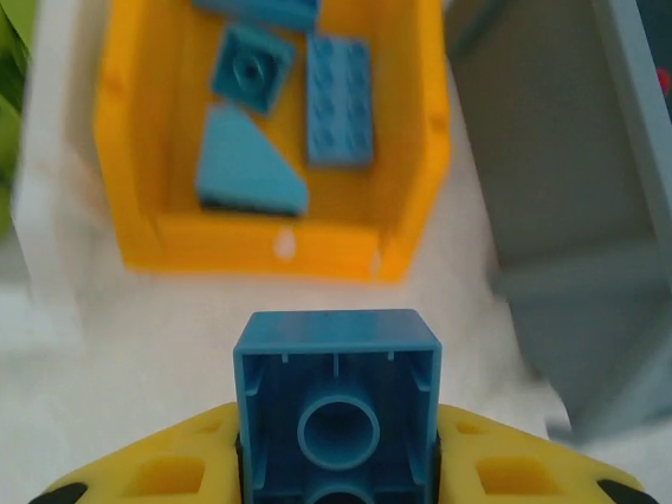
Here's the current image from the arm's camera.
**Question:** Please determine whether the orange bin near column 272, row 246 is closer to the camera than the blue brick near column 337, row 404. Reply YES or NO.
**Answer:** NO

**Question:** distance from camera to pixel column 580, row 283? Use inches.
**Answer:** ~7.1 in

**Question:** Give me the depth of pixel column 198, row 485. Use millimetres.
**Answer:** ~64 mm

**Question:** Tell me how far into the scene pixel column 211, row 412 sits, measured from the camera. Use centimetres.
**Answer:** ~8.5 cm

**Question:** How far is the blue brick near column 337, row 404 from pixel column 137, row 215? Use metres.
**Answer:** ~0.119 m

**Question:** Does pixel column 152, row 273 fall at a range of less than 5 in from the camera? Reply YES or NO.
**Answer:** NO

